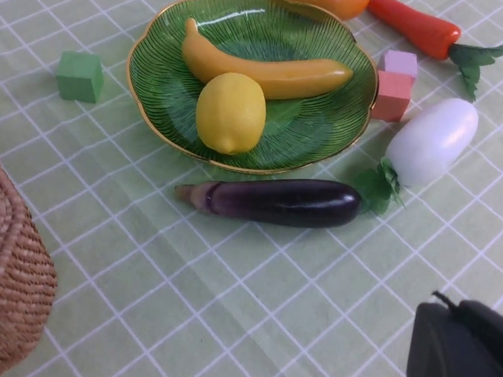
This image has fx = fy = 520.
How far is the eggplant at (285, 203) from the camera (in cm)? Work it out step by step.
Physical size ~ 15.1 cm
Edge pixels: (190, 203), (361, 203)
Size in pixels = 361 - 190 = 171 px
Distance from the camera = focal length * physical size / size in pixels = 520 * 15.1 / 171 = 45.9 cm
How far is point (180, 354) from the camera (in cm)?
40.7
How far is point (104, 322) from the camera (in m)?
0.41
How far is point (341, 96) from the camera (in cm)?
54.1
